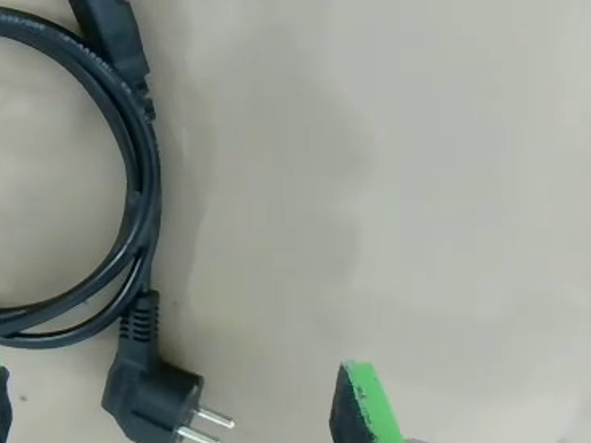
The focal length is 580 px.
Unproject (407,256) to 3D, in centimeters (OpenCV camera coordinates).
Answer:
(4.8, 1.5, 24.6)

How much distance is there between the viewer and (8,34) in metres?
0.188

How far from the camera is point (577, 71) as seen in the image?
23.6cm

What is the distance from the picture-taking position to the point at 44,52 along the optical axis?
0.193 m

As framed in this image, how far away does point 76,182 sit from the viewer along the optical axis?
0.704ft

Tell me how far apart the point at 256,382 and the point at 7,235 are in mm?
124

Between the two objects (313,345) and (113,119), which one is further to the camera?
(313,345)

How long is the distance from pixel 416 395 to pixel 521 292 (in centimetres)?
6.9

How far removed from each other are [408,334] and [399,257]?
0.038m

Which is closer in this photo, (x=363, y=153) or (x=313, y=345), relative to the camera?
(x=363, y=153)

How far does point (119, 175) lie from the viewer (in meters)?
0.216

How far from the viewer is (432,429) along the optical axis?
275mm

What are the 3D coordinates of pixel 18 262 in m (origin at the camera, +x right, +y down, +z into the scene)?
(-0.112, 0.017, 0.219)

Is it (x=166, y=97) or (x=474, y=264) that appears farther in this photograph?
(x=474, y=264)

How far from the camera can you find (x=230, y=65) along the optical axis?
0.212 metres

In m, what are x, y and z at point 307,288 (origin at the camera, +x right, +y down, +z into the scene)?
(0.005, 0.028, 0.242)

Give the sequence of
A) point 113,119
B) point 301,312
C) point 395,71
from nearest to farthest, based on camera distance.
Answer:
point 113,119 < point 395,71 < point 301,312

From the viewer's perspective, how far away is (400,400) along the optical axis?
0.875 feet

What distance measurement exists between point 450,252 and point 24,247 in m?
0.179

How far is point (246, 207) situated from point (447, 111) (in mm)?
90

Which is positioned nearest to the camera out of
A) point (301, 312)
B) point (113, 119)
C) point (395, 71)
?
point (113, 119)

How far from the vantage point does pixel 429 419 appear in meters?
0.273

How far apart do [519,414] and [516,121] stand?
0.153 m
